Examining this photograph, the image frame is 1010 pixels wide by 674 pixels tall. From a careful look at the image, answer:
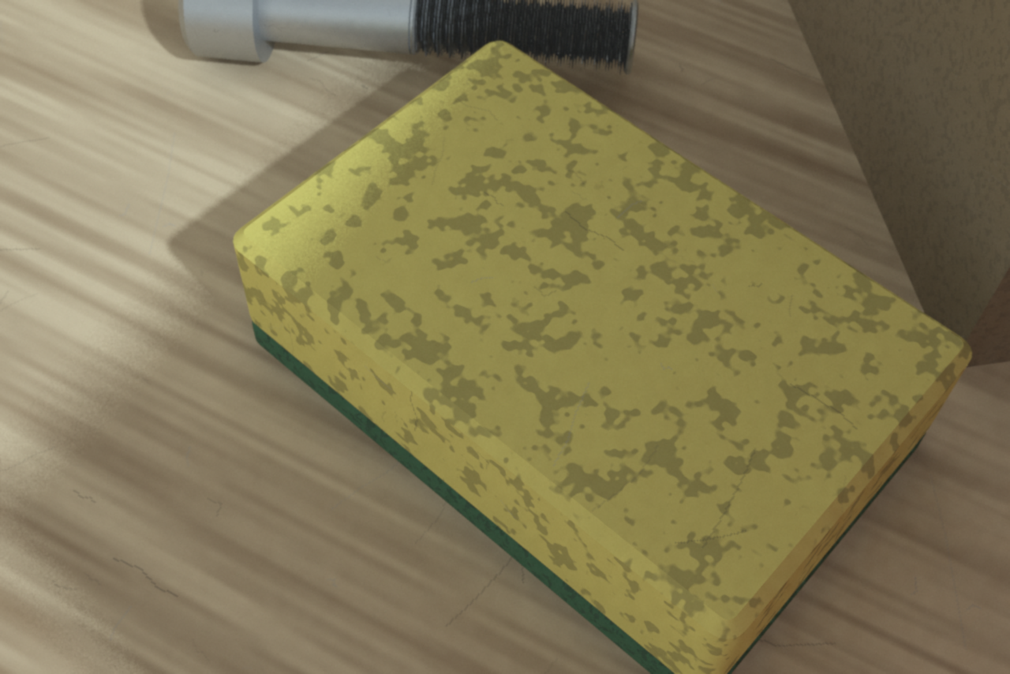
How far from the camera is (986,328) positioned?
0.750 ft

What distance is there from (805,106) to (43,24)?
16.8 centimetres

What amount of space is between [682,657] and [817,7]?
0.507 ft

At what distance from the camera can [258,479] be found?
22.1cm

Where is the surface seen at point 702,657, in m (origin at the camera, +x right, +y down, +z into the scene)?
(0.029, 0.046, 0.185)

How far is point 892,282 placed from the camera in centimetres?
25.0

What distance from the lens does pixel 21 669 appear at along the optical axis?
201mm

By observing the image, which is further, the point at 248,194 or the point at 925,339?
the point at 248,194

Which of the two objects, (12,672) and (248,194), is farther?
(248,194)

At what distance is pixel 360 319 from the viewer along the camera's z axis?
0.667 feet

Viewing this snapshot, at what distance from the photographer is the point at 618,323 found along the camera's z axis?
0.204m

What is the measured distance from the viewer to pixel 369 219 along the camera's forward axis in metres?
0.215

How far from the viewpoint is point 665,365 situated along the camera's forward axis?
200 mm

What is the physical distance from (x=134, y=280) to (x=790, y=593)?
0.134m

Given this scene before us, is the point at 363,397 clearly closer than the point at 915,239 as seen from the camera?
Yes

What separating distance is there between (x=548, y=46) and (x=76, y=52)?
0.338 ft

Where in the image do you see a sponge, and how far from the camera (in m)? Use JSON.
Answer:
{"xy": [597, 354], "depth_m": 0.201}

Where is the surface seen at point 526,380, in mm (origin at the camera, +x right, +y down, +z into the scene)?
(3, 7, 198)
